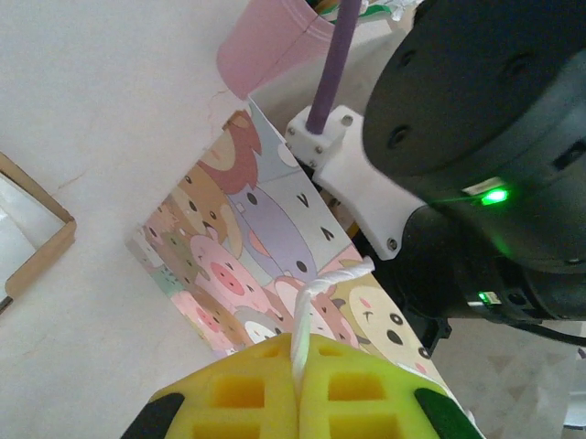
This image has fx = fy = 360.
If the camera pans steadily, which direction, right or left, makes the cardboard box at x=49, y=251 drop out of view soonest?
=> right
Someone sees this photo reflected in a mirror. Which half, right or left, should they look at to find the part of the cardboard box at x=49, y=251?
=> right
